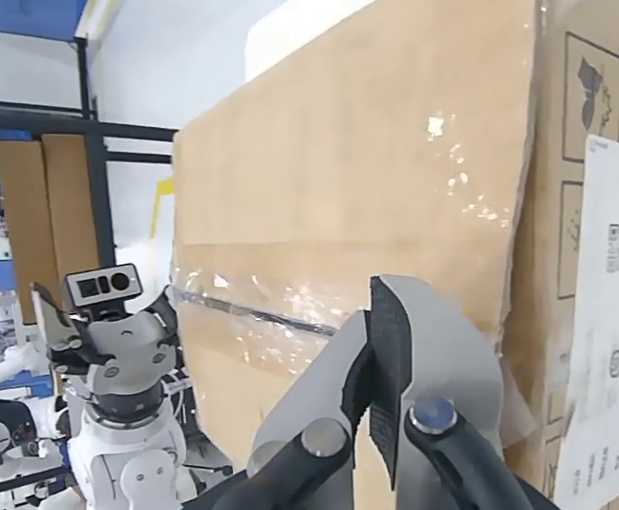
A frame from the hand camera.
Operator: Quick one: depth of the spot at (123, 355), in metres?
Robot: 0.400 metres
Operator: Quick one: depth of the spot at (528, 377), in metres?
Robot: 0.130 metres
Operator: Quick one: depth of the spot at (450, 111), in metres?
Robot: 0.139 metres
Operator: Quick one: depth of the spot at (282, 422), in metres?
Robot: 0.090 metres
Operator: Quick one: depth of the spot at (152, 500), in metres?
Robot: 0.478 metres
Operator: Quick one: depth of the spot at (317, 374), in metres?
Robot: 0.100 metres
